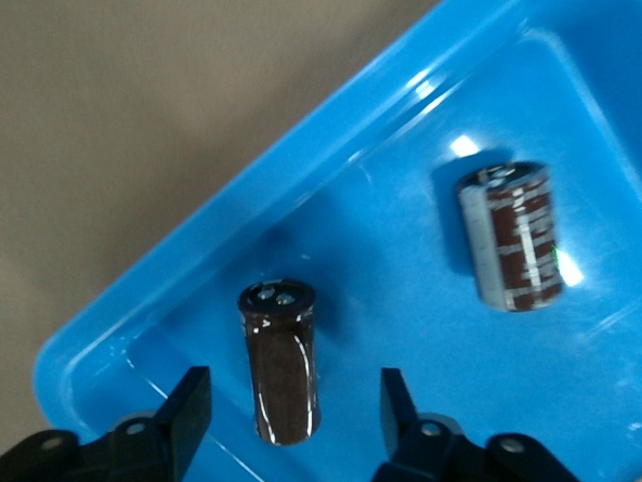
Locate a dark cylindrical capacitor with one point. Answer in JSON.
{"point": [282, 359]}
